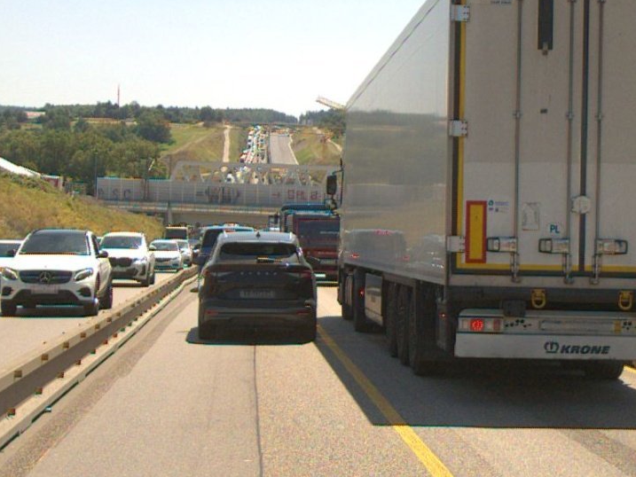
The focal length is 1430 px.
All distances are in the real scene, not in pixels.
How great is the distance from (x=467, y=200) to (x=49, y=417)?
13.5 ft

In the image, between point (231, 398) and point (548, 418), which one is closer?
point (548, 418)

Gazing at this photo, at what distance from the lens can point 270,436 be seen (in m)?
11.1

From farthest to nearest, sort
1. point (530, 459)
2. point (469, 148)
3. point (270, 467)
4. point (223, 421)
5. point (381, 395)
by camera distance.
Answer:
point (381, 395), point (469, 148), point (223, 421), point (530, 459), point (270, 467)

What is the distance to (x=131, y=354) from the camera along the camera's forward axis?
1886 centimetres

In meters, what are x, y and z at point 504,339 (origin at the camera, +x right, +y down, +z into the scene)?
(1.72, 0.88, 13.26)

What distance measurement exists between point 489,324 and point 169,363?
17.9ft

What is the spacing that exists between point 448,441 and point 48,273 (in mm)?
18374

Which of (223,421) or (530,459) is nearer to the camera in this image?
(530,459)

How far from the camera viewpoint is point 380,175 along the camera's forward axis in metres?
20.5

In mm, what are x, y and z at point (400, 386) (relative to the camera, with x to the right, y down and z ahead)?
(873, 1490, 15245)

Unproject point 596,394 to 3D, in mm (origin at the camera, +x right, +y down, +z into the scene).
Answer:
(2843, 1529, 14716)

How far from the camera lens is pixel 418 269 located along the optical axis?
15912 mm

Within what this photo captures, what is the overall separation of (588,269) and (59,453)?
5.46 m

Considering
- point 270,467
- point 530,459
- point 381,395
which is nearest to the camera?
point 270,467

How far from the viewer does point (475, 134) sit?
1318cm

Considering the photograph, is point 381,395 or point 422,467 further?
point 381,395

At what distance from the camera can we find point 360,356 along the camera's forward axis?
1902 centimetres

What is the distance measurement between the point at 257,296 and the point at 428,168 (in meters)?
6.13

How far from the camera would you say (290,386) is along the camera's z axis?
15.0 meters

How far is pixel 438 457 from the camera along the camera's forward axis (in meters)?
10.2

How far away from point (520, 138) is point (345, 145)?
14.0 meters

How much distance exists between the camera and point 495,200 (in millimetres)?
13151
